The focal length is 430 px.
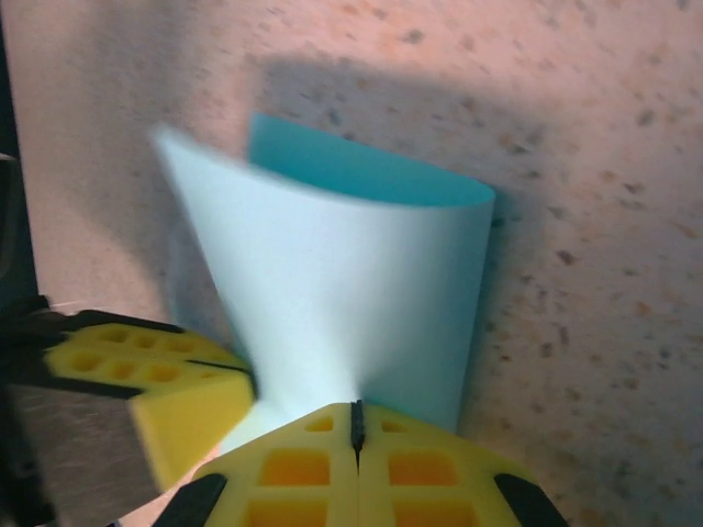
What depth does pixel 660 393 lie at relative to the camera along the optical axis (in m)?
0.063

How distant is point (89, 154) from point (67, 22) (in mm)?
89

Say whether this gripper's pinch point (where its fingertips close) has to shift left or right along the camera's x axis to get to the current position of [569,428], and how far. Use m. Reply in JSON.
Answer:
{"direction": "right", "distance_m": 0.036}

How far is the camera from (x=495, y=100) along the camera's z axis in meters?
0.076

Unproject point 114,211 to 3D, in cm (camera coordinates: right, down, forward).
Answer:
(-14.6, -3.5, 26.2)

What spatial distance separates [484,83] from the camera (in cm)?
7.7

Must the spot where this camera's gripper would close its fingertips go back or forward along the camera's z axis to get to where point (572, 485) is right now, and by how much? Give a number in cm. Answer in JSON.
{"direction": "back", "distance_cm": 1.8}

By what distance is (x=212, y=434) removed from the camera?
0.464ft

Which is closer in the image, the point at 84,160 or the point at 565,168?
the point at 565,168

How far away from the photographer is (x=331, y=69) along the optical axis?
0.105 m

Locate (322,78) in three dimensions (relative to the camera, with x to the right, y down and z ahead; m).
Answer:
(-0.008, -0.048, 0.108)

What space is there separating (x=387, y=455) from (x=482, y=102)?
63 mm

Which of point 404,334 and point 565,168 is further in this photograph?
point 404,334

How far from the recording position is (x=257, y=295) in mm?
138

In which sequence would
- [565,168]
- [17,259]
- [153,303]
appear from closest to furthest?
[565,168]
[153,303]
[17,259]

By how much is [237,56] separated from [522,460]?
0.447 ft

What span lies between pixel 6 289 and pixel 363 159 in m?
0.710

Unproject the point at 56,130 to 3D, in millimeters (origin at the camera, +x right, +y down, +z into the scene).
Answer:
(-251, -117, 361)

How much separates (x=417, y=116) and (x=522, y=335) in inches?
1.88

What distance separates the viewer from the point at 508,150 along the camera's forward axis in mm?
75

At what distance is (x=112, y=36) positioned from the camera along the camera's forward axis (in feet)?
0.728

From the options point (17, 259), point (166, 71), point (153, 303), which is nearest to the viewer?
point (166, 71)

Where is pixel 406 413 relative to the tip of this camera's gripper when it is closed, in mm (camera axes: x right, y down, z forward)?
(11, -1, 6)

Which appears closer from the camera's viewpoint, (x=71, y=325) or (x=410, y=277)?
(x=410, y=277)

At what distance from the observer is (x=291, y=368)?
0.131m

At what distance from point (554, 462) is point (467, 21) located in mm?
81

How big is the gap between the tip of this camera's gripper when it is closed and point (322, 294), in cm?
3.5
